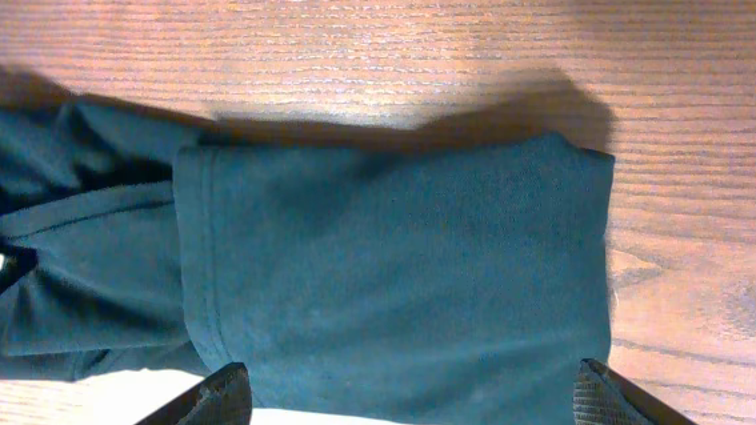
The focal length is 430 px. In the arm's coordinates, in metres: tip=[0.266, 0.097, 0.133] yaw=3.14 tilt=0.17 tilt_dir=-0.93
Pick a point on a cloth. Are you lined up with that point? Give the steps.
Cloth: pixel (388, 275)
Spot straight below the gripper: (435, 245)
Offset right in the picture ≈ -0.022 m
Offset up in the picture ≈ -0.015 m
Picture right, in the arm's axes = (cos(yaw), sin(yaw)) = (cos(3.14), sin(3.14)) = (-1.000, 0.002)
Picture up, in the arm's axes = (-sin(yaw), cos(yaw)) = (-0.002, -1.000)
Move = offset right × picture right + offset up × picture up = -0.022 × (-1.000, 0.002) + (-0.015) × (-0.002, -1.000) = (0.022, 0.015) m
Target = tip + move = (0.266, 0.097) + (0.022, 0.015) = (0.288, 0.112) m
Distance to move = √(0.022² + 0.015²) = 0.027 m
Lined up (within 0.02 m)? 0.027 ≥ 0.02, so no
